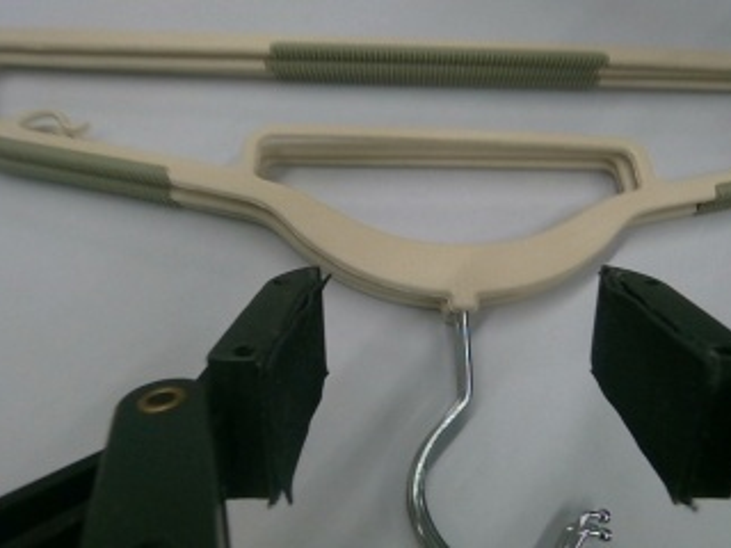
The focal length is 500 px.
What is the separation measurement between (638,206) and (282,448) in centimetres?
16.7

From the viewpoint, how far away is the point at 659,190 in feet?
0.607

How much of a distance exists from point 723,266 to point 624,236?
0.124 feet

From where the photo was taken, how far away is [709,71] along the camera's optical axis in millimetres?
221

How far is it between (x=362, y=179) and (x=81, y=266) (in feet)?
0.348

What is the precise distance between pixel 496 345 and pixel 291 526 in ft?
0.270

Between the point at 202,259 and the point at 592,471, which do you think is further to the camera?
the point at 202,259

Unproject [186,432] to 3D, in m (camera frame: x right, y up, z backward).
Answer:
(-0.022, -0.020, -0.063)

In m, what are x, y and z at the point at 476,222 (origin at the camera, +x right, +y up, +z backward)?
(0.043, 0.020, -0.189)

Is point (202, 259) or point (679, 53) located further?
point (679, 53)

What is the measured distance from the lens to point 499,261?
0.563 ft

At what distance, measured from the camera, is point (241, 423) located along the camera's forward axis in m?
0.071

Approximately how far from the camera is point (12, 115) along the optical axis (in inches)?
8.76

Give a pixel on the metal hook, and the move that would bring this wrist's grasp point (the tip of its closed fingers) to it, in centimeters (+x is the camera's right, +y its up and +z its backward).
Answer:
(428,439), offset (-0.1, -4.2, -3.5)

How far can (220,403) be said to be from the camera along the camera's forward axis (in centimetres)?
7.1

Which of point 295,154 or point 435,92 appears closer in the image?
point 295,154

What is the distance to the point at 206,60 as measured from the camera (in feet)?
0.759

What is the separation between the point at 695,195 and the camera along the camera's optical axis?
18.4cm
